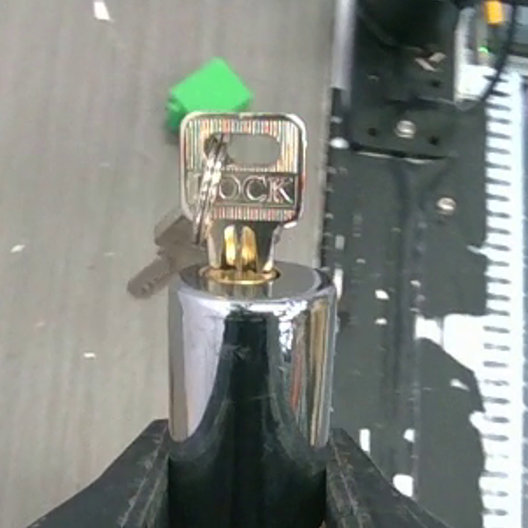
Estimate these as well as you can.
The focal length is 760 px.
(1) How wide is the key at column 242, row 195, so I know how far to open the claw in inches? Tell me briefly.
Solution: Looks like 0.6 inches.
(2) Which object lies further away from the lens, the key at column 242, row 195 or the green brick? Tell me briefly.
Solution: Farther: the green brick
